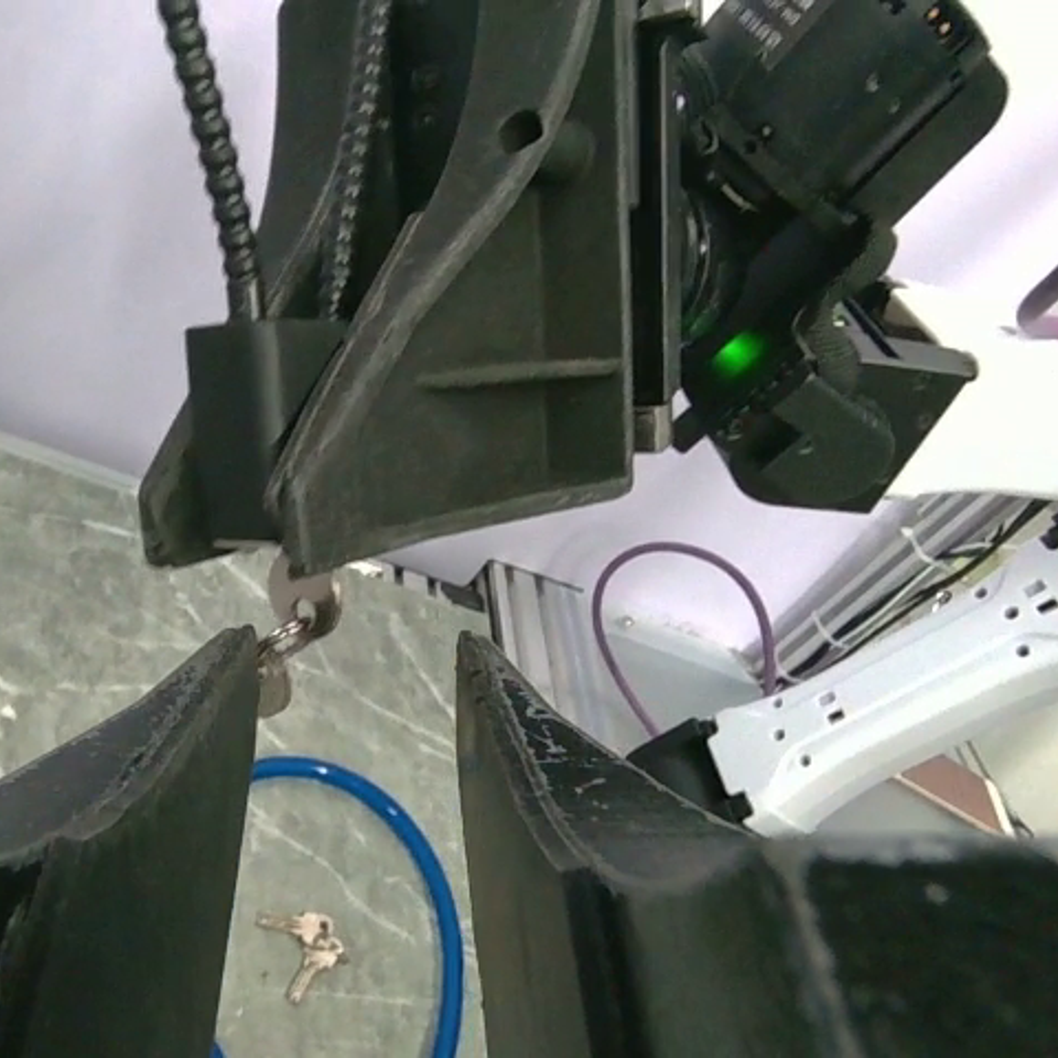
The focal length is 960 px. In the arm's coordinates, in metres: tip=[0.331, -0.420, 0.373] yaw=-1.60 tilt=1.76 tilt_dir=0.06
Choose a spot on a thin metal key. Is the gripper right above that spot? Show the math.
Thin metal key: at (325, 953)
Where the gripper would land: (357, 646)
Gap right in the image: about 0.125 m (measured parallel to the ground, though from here the point appears left of the landing spot)
Gap up in the image: about 0.139 m (measured parallel to the ground, though from here the point appears below the landing spot)
Image right, in the arm's axes = (cos(yaw), sin(yaw)) = (cos(-1.60), sin(-1.60)) = (-0.029, -1.000)
Image up, in the arm's axes = (-sin(yaw), cos(yaw)) = (1.000, -0.029)
Move = gap right * image right + gap up * image up = 0.125 * (-0.029, -1.000) + 0.139 * (1.000, -0.029) = (0.135, -0.129) m
Goal = tip + move = (0.331, -0.420) + (0.135, -0.129) = (0.466, -0.549) m
Distance to move = sqrt(0.135^2 + (-0.129)^2) = 0.187 m
Lined up (within 0.02 m)? 0.187 >= 0.02, so no
